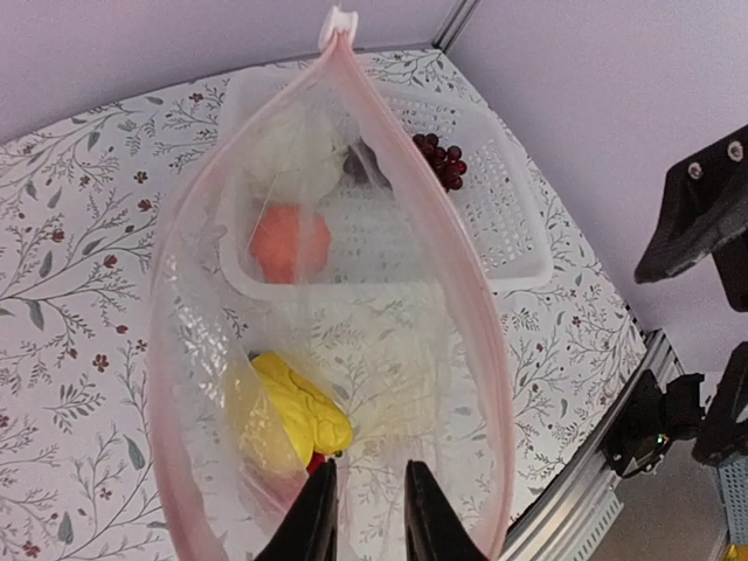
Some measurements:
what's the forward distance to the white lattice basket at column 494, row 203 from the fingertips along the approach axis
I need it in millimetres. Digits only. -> 399
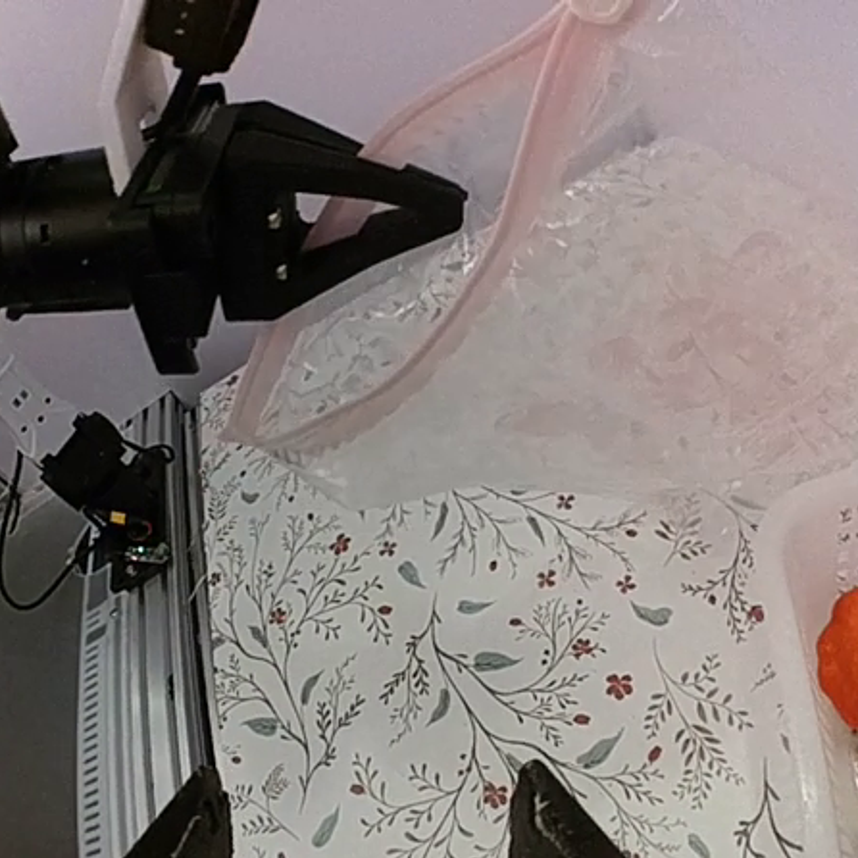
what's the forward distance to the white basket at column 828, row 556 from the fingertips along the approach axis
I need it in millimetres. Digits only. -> 154
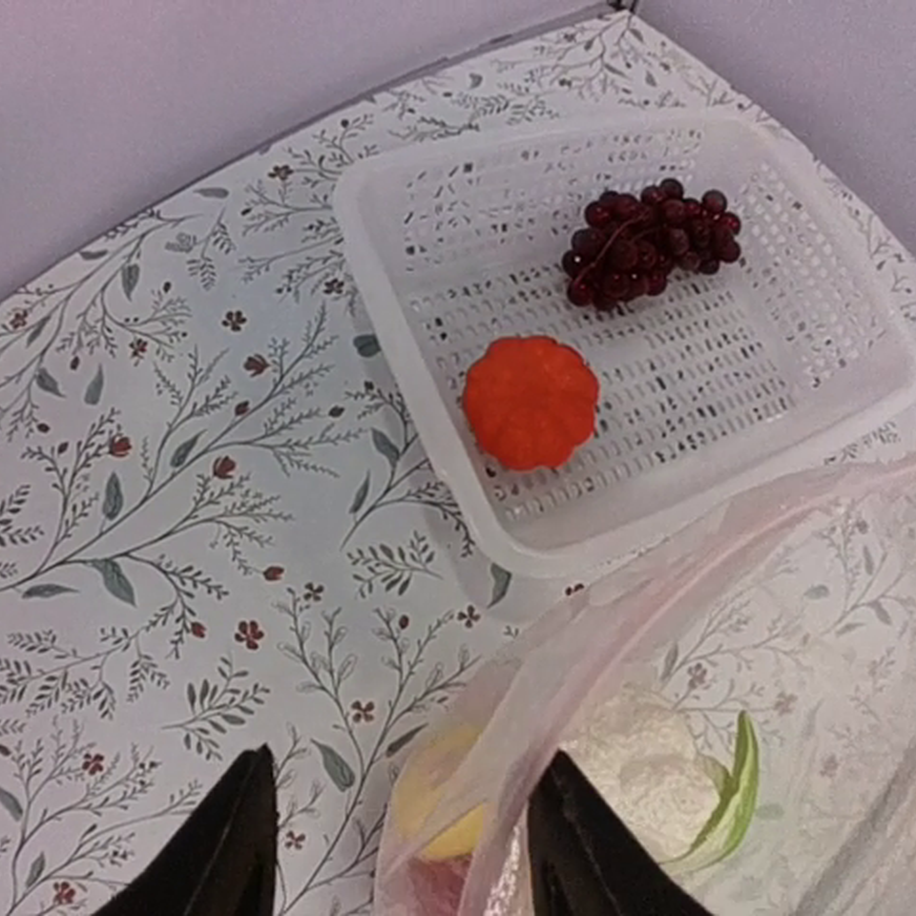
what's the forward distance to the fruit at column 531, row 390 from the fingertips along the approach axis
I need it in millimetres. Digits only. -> 271
